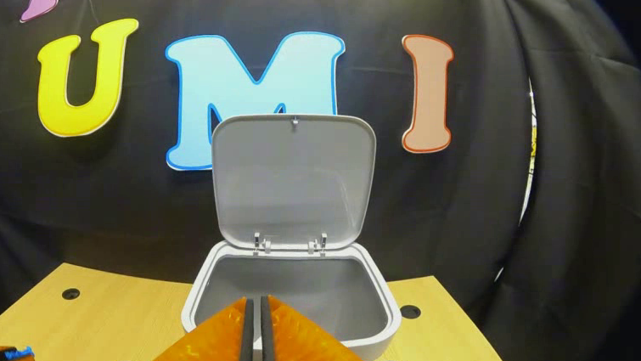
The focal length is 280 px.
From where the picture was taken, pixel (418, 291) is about 65.1 centimeters away.
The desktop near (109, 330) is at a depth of 34.6 centimeters.
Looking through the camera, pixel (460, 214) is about 65.5 centimeters away.
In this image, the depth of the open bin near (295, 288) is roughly 38.3 centimeters.
